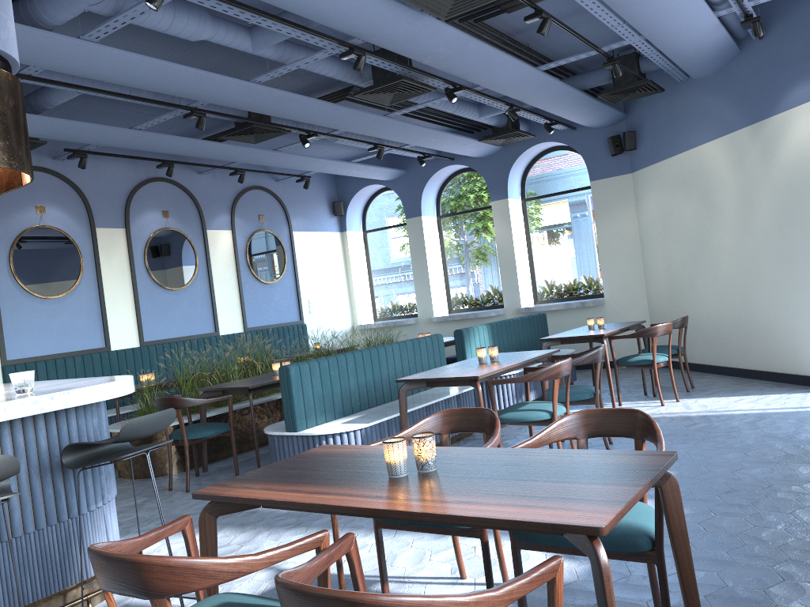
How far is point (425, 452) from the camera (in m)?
2.27
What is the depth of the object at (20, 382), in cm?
337.5
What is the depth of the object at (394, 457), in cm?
228.4
